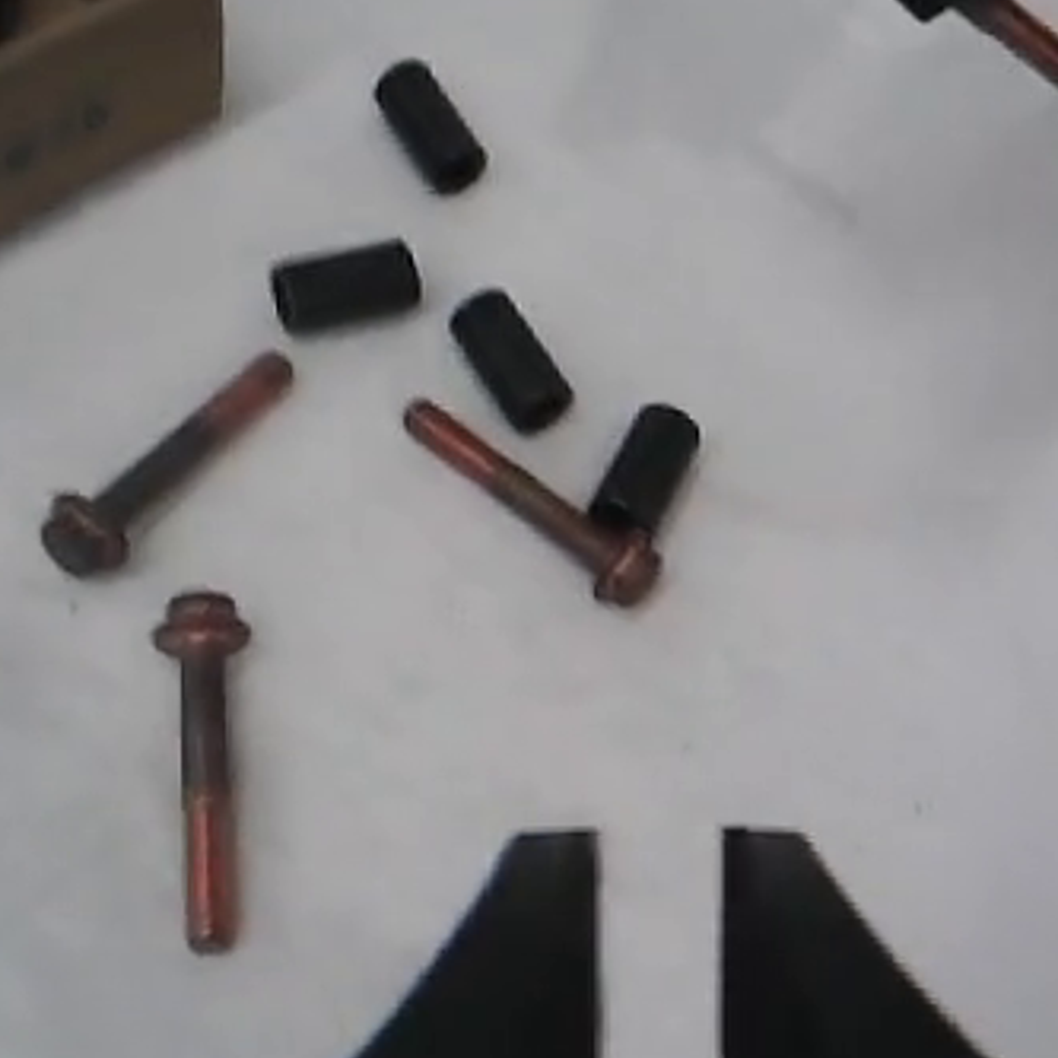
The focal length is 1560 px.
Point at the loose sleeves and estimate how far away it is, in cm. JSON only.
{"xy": [509, 363], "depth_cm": 39.6}
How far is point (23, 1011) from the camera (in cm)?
31.1
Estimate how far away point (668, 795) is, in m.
0.360
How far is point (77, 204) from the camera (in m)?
0.410
